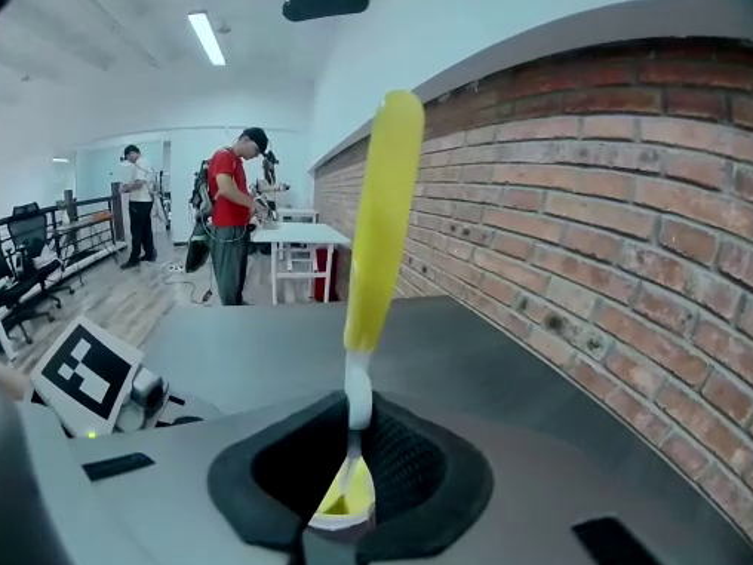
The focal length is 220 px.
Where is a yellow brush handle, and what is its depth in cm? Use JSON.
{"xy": [377, 240], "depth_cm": 7.4}
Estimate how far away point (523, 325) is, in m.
0.466
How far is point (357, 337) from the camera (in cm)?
9.0
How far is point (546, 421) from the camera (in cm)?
26.1
